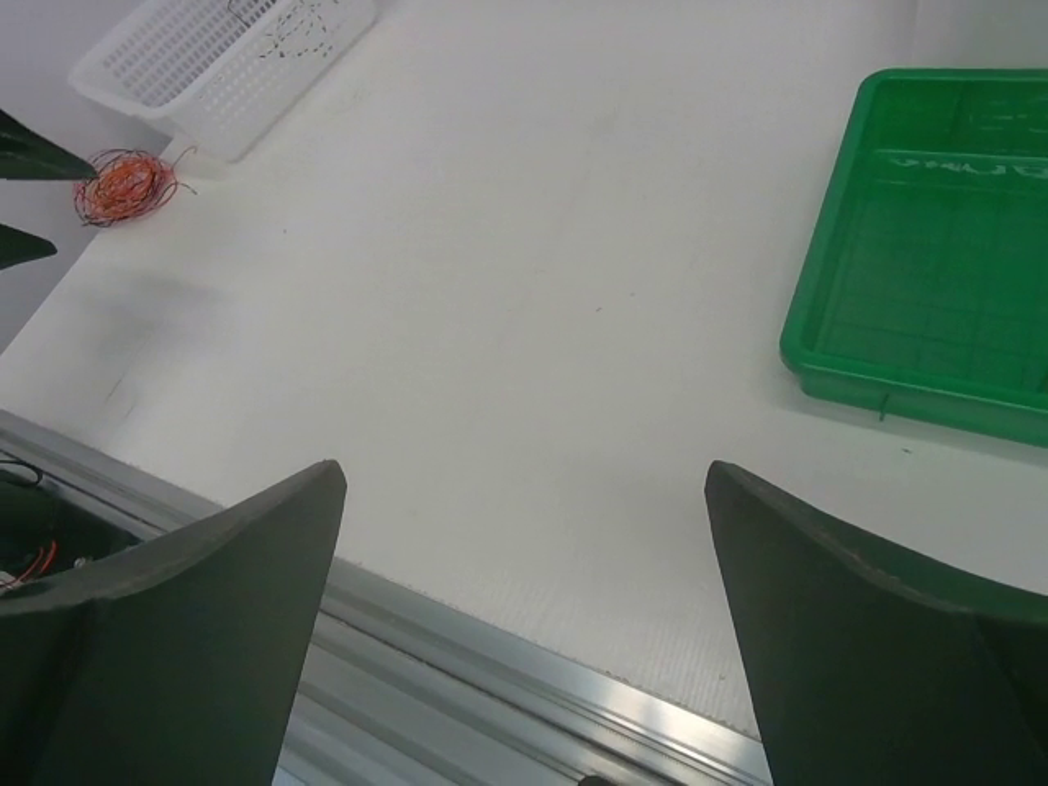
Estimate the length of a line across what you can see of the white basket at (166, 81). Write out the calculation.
Physical size ≈ 29.0 cm
Edge pixels: (71, 80), (315, 80)
Size in the image = 315 − 71 = 244 px
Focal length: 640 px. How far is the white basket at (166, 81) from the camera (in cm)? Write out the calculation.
Depth = focal length × physical size ÷ size in the image = 640 × 29.0 ÷ 244 = 76.1 cm
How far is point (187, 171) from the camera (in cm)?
77.1
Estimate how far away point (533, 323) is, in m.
0.52
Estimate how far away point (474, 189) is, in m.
0.62
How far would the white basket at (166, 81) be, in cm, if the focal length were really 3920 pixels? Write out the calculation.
Depth = focal length × physical size ÷ size in the image = 3920 × 29.0 ÷ 244 = 465.9 cm
